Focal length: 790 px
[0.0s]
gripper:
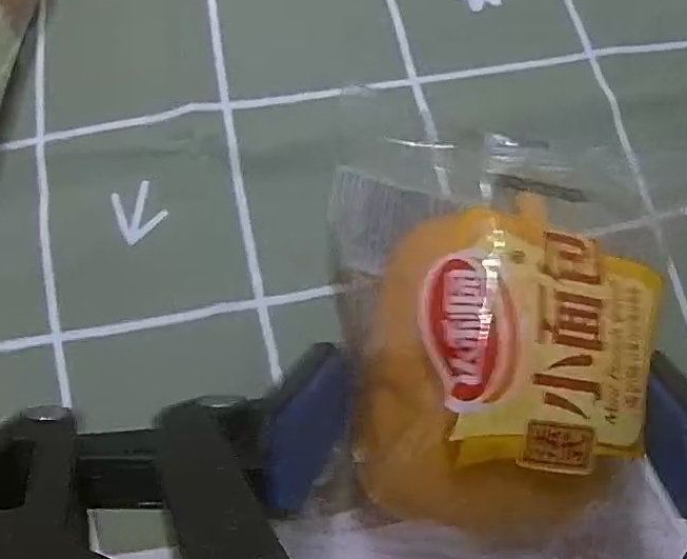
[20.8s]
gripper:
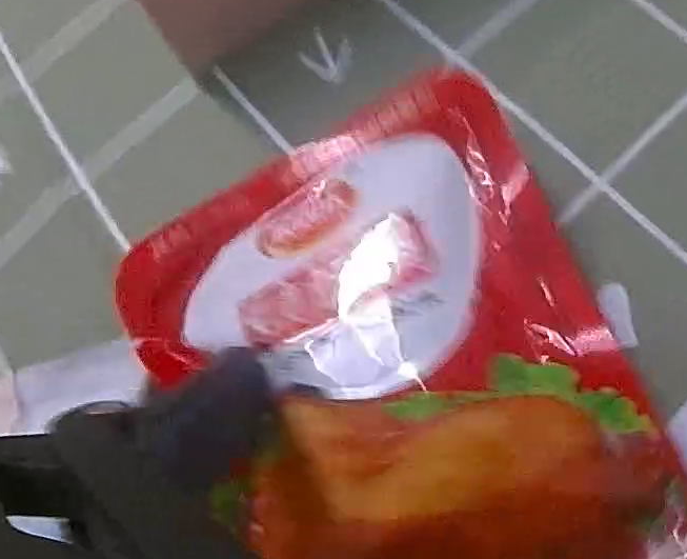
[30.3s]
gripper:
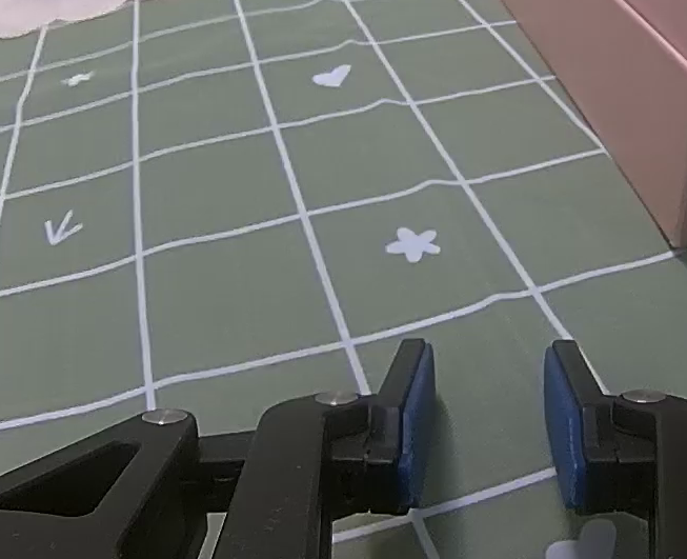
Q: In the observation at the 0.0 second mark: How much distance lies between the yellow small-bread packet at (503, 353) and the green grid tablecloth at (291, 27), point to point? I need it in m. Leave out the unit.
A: 0.113
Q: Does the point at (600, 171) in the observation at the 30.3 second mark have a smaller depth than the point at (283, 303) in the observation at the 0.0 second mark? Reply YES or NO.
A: NO.
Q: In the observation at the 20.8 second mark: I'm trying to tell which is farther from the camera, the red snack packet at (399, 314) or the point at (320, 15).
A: point at (320, 15)
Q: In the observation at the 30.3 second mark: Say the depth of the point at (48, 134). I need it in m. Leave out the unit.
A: 0.276
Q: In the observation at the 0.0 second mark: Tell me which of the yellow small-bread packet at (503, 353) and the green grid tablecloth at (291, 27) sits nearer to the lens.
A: yellow small-bread packet
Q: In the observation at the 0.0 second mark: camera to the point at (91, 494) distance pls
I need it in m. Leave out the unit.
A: 0.090
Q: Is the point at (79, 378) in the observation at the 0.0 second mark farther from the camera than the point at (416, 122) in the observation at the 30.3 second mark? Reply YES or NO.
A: NO.
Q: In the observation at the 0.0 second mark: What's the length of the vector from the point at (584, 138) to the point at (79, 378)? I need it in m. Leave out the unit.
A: 0.136
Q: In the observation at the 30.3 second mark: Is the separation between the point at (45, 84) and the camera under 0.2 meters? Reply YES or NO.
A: NO.
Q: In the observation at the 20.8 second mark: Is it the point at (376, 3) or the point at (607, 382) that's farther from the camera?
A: point at (376, 3)
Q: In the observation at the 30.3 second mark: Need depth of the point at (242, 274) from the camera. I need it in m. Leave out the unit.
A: 0.209
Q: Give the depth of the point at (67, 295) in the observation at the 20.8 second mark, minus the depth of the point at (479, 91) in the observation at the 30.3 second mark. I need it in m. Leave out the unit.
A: -0.070
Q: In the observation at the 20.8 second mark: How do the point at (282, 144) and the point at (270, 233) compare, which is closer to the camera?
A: point at (270, 233)
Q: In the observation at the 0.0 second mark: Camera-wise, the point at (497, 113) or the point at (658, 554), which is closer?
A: point at (658, 554)
